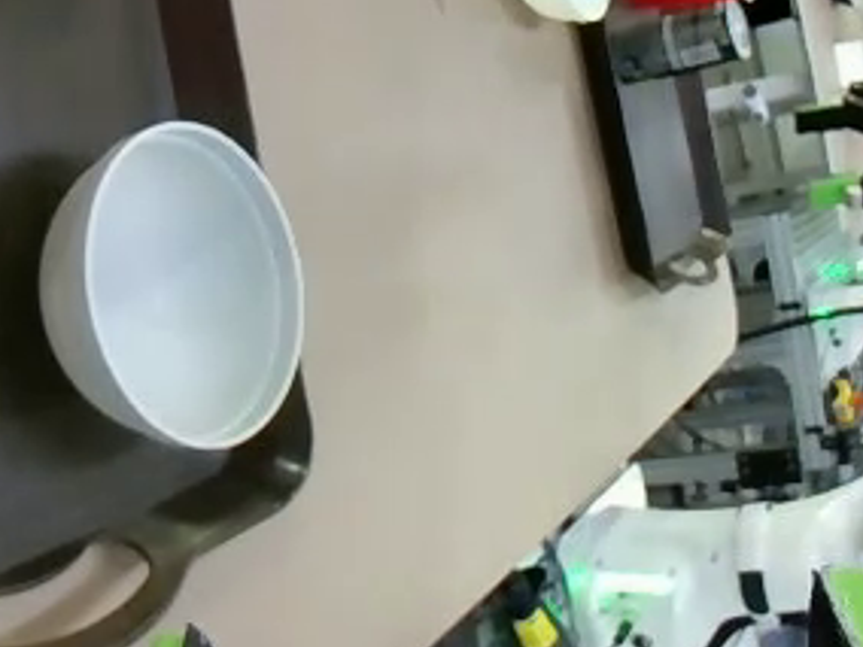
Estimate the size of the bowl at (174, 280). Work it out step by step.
Real size: about 11.7 cm
Opposite edges: (170, 123), (170, 445)
Apparent size = 445 - 123 = 322 px
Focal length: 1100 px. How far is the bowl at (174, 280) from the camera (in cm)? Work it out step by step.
Distance = focal length * real size / apparent size = 1100 * 11.7 / 322 = 40.0 cm
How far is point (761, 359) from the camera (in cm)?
296.1
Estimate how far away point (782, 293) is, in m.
2.937
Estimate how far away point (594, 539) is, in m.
1.159
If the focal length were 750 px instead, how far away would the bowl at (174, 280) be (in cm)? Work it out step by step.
Distance = focal length * real size / apparent size = 750 * 11.7 / 322 = 27.3 cm
